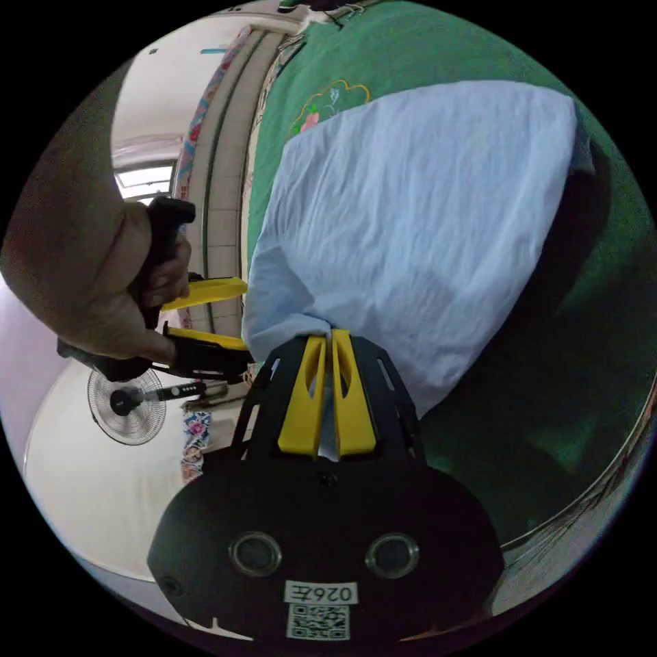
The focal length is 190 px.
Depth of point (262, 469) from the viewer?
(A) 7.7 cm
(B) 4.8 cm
B

